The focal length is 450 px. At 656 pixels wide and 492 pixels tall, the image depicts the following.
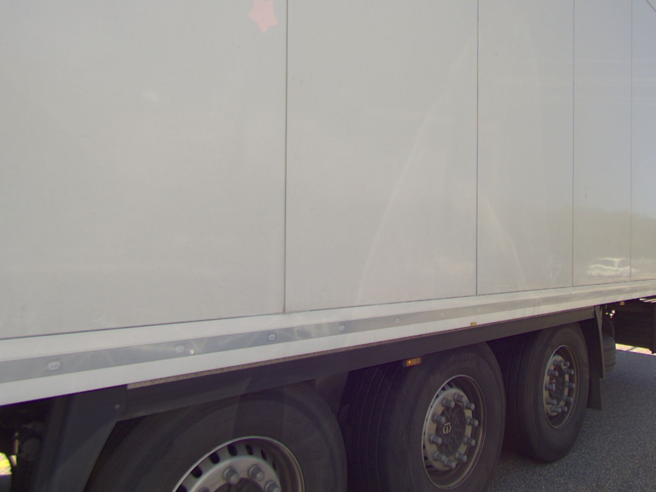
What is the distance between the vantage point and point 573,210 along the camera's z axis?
3.09 metres

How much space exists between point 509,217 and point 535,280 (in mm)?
462

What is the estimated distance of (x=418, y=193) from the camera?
182cm

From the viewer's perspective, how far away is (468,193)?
2.19 m

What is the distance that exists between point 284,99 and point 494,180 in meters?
1.56

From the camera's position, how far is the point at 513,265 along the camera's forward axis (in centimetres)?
260

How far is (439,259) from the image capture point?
203 centimetres

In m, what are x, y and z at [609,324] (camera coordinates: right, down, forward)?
(3.70, 1.00, 5.73)

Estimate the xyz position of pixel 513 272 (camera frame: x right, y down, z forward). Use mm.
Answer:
(1114, 150, 2631)

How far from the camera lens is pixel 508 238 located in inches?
103

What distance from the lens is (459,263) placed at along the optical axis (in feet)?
6.93

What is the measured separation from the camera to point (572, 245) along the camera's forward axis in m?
3.09

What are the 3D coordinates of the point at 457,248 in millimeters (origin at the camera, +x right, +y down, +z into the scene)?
(671, 16, 2292)

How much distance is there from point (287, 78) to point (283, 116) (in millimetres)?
134

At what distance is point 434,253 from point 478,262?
2.10 ft

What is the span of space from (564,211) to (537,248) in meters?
0.41

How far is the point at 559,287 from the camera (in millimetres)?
2951
